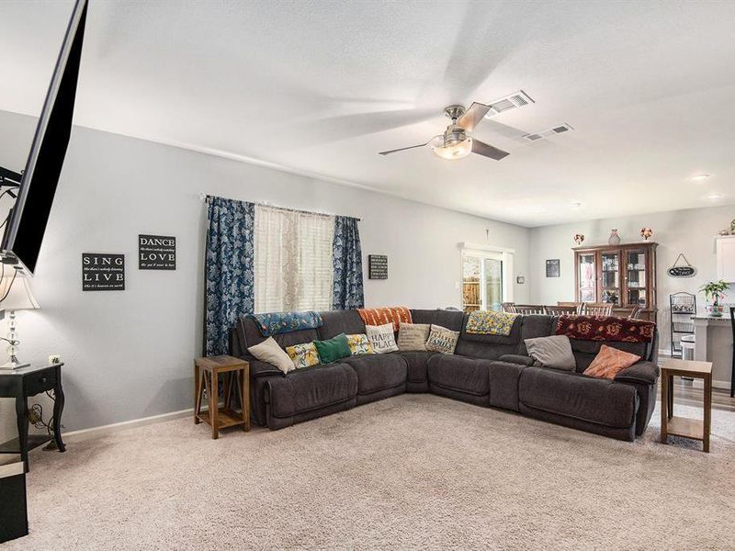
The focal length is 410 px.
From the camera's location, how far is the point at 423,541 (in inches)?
80.5

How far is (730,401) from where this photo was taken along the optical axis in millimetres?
4536

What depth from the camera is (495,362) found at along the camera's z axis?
14.0ft

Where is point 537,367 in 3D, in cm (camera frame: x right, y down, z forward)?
(169, 92, 406)

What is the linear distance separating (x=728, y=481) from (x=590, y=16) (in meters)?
3.00

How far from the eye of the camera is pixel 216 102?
10.4 feet

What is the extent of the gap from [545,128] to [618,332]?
2.09 metres

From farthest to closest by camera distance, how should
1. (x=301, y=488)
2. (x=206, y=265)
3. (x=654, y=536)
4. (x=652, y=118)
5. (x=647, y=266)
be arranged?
1. (x=647, y=266)
2. (x=206, y=265)
3. (x=652, y=118)
4. (x=301, y=488)
5. (x=654, y=536)

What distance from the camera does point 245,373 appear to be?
3.67m

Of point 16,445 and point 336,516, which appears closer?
point 336,516

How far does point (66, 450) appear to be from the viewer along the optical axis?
3.23m

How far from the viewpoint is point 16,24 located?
2.22 metres

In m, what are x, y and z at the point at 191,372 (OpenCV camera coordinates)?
(-1.77, 0.98, 4.17)

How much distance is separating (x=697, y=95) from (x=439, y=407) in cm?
342

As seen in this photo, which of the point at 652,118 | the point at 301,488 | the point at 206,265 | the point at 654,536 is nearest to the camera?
the point at 654,536

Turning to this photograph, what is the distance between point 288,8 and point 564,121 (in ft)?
8.22

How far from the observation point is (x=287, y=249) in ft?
16.1

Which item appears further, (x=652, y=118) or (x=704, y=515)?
(x=652, y=118)

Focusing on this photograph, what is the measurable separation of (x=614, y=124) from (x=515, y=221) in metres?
5.17

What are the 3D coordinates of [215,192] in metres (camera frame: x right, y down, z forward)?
(-1.61, -0.88, 4.38)

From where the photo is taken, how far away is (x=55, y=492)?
2588mm

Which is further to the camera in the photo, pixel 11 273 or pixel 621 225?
pixel 621 225

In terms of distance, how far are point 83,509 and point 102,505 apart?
96 mm
